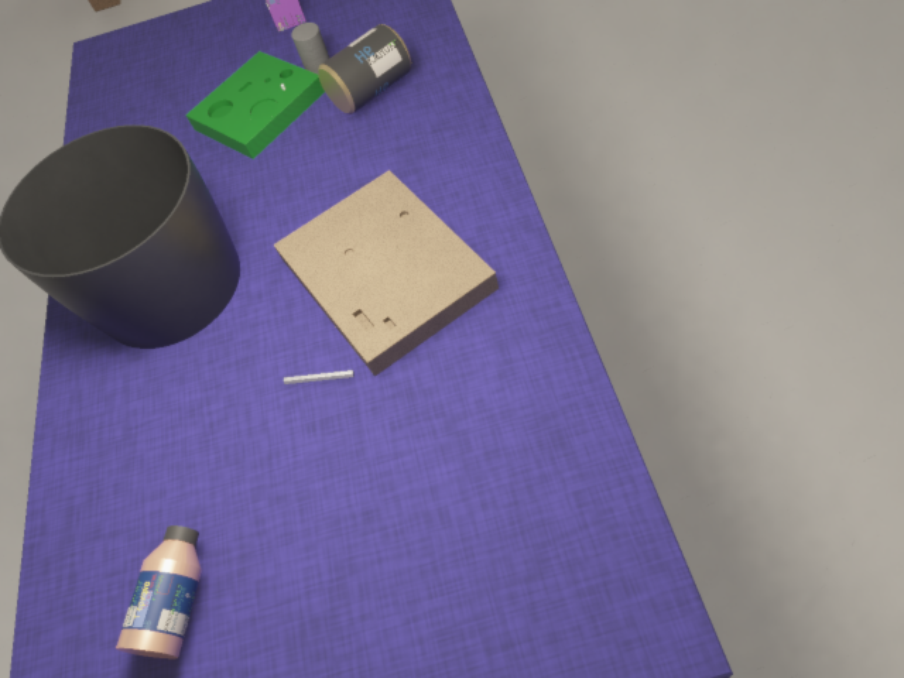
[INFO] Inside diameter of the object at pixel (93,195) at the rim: 20.6 cm
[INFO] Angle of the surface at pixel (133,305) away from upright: 5 deg
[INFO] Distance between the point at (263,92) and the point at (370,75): 16.8 cm
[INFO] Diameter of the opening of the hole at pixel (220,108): 3.7 cm
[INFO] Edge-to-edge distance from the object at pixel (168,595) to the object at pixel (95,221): 23.1 cm
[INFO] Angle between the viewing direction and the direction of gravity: 33 deg
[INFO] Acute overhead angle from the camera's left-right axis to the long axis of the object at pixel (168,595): 84 deg
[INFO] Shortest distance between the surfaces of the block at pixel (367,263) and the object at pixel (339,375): 1.4 cm
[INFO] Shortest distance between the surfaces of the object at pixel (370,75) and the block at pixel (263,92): 1.9 cm
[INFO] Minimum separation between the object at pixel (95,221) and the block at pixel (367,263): 4.9 cm
